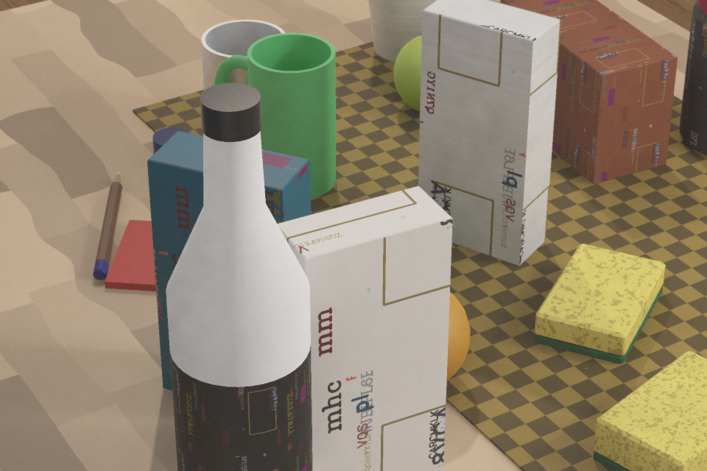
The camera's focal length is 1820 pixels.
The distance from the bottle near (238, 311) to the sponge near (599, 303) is 0.38 m.
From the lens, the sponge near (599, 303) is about 1.23 m away.
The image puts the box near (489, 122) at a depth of 1.26 m.
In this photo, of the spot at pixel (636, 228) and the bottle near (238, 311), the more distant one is the spot at pixel (636, 228).
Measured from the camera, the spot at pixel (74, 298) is 1.28 m away.
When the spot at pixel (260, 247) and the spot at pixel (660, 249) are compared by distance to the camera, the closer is the spot at pixel (260, 247).
